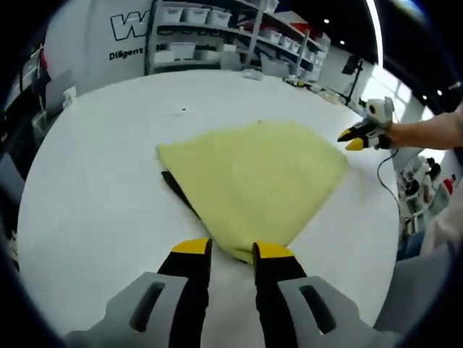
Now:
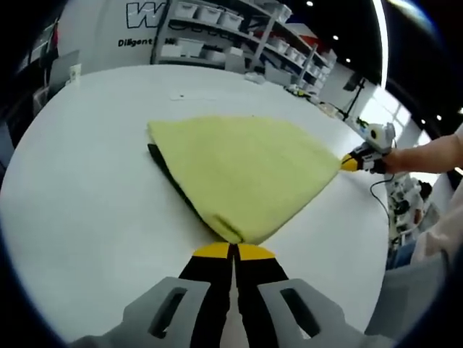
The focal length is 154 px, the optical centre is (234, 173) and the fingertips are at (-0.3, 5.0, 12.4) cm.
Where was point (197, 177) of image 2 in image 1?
[212, 201]
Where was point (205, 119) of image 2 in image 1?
[210, 135]
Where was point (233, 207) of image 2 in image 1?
[248, 226]
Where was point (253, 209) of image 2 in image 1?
[267, 224]
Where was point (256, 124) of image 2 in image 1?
[261, 131]
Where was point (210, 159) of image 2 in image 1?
[222, 181]
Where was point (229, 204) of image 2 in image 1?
[245, 224]
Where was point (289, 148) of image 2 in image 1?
[296, 152]
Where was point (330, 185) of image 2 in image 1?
[340, 184]
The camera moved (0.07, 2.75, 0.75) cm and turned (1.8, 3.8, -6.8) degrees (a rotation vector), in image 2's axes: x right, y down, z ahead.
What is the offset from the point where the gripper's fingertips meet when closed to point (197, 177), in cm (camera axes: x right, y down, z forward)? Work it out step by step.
Match in image 1: (212, 201)
Lens distortion: small
Corrected for the turn = (212, 201) rotated by (-1.8, -3.8, 6.8) degrees = (198, 203)
Shift in y = 203 - 177 = 26 px
Pixels from centre = 203 - 173 = 30 px
Depth = (focal length · move down - pixels from centre · move ahead) / shift = (154 · 2.75 - 30 · 0.75) / 26 = (423.5 - 22.5) / 26 = 401 / 26 = 15.4 cm
Right of the camera = (x - centre x) · depth / focal length = (197 - 234) · 15.4 / 154 = -3.7 cm
Down from the camera = (y - centre y) · depth / focal length = (177 - 173) · 15.4 / 154 = 0.4 cm
From the fingertips = (right, down, depth) - fingertips = (-3.7, 0.4, 15.4) - (-0.3, 5.0, 12.4) = (-3.4, -4.6, 3.0) cm
Between the fingers? no
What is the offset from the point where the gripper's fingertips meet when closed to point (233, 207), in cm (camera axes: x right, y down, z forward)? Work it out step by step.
Match in image 1: (248, 226)
Lens distortion: small
Corrected for the turn = (248, 226) rotated by (-1.8, -3.8, 6.8) degrees = (231, 232)
Shift in y = 232 - 207 = 25 px
Pixels from centre = 232 - 173 = 59 px
Depth = (focal length · move down - pixels from centre · move ahead) / shift = (154 · 2.75 - 59 · 0.75) / 25 = (423.5 - 44.25) / 25 = 379.25 / 25 = 15.2 cm
Right of the camera = (x - centre x) · depth / focal length = (233 - 234) · 15.2 / 154 = -0.1 cm
Down from the camera = (y - centre y) · depth / focal length = (207 - 173) · 15.2 / 154 = 3.4 cm
From the fingertips = (right, down, depth) - fingertips = (-0.1, 3.4, 15.2) - (-0.3, 5.0, 12.4) = (0.2, -1.6, 2.8) cm
Between the fingers? no
